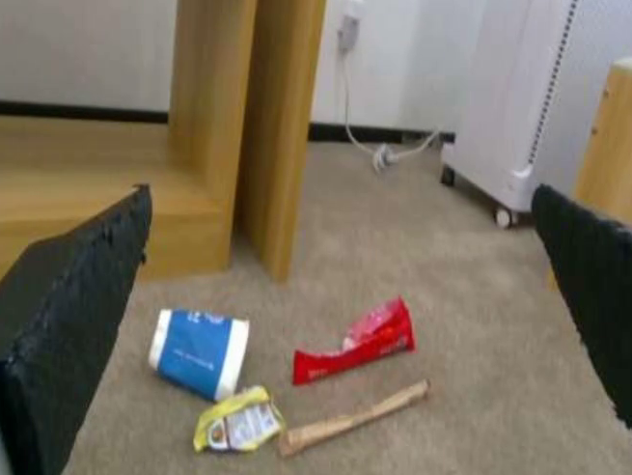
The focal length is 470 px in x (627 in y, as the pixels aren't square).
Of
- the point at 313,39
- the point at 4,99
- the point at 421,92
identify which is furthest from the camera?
the point at 421,92

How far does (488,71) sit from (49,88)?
1.22 metres

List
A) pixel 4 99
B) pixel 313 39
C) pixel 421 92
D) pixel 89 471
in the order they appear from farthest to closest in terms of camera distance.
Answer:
1. pixel 421 92
2. pixel 4 99
3. pixel 313 39
4. pixel 89 471

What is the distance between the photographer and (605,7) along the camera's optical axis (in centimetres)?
119.5

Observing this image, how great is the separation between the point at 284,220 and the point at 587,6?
0.91 meters

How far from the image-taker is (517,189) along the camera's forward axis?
132.0cm

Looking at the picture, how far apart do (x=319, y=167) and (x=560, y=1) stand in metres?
0.72

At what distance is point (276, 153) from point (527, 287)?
72.7 centimetres

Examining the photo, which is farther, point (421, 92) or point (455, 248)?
point (421, 92)

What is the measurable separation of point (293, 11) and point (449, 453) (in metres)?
0.57

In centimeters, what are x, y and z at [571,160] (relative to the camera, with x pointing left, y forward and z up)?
(-75.4, 137.6, 17.1)

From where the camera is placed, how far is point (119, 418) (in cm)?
59.8

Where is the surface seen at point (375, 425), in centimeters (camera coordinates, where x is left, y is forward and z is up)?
(-8.8, 70.5, -20.8)

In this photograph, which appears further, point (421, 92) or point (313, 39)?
point (421, 92)

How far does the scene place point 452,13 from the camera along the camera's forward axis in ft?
5.70

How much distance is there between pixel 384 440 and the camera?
27.06 inches

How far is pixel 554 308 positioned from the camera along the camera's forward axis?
114.4 centimetres

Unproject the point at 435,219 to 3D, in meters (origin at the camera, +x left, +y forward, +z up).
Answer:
(-0.351, 1.380, 0.041)

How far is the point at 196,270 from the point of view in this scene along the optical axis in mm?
871

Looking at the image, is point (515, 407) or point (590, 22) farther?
point (590, 22)

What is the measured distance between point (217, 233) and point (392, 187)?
2.483 ft

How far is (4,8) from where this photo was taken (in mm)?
1074

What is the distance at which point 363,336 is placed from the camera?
2.542ft
